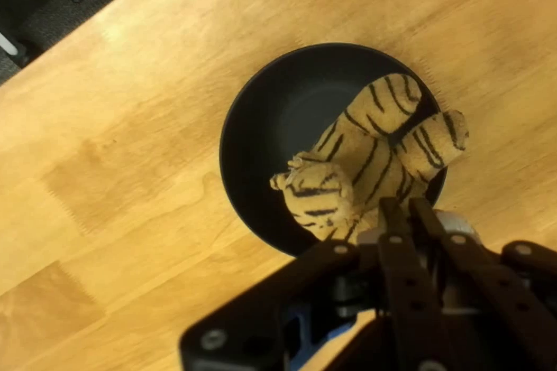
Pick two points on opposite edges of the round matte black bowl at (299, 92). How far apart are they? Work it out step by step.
True size: about 16.2 cm
Opposite edges: (235, 211), (383, 53)
Size in the image = sqrt((383 - 235)^2 + (211 - 53)^2) = 216 px
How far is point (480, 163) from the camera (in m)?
0.362
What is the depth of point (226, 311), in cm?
9.3
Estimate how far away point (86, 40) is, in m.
0.323
